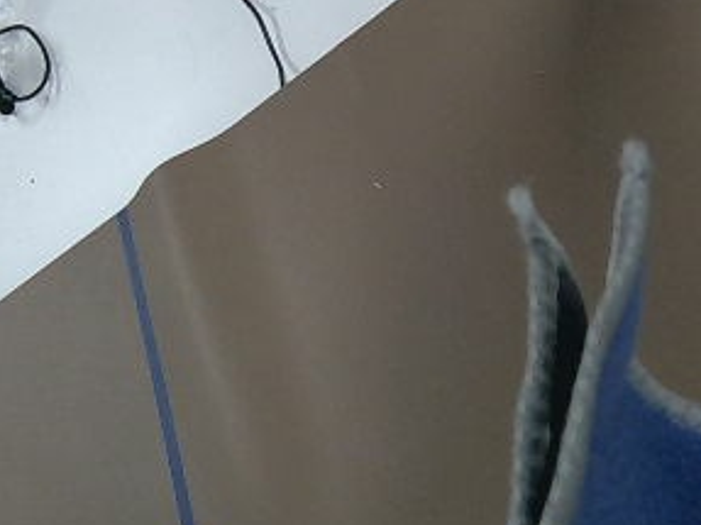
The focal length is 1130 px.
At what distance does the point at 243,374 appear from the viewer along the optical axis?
2.138 feet

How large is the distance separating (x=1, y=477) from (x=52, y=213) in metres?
0.266

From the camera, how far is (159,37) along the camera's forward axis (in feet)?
3.015

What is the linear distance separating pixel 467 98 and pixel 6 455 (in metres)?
0.415

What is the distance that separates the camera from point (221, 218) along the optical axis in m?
0.686

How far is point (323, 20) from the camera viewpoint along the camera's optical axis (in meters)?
0.805

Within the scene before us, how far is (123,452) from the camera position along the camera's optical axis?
2.312 ft

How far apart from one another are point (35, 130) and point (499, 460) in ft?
2.035

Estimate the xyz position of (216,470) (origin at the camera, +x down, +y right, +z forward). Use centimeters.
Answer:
(11.9, -7.7, 65.2)

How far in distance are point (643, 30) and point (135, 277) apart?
1.184ft

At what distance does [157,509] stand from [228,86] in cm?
33.2

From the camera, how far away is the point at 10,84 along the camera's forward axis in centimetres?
104.2

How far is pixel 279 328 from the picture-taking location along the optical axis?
640 mm

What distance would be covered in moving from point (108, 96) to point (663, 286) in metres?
0.582

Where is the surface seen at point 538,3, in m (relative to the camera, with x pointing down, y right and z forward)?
(-0.131, 0.095, 0.566)

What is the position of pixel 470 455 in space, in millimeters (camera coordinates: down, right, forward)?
(93, 58, 546)

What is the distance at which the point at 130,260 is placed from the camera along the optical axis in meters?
0.732

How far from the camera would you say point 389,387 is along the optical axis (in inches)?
23.00
